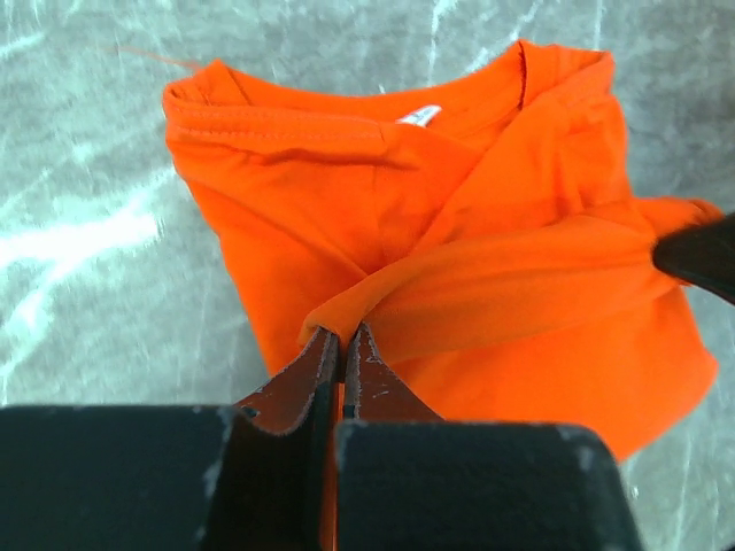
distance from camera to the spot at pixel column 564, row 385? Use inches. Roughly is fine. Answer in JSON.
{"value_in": 9}
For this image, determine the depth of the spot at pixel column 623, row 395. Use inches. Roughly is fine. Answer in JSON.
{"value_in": 9}
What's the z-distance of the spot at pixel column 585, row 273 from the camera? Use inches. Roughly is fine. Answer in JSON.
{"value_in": 8}
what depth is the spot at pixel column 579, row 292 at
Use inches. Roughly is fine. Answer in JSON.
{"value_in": 8}
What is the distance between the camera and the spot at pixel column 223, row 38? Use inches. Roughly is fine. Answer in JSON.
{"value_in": 8}
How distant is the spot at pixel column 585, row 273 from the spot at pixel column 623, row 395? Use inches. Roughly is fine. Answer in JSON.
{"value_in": 3}
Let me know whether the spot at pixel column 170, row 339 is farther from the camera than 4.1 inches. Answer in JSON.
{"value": true}
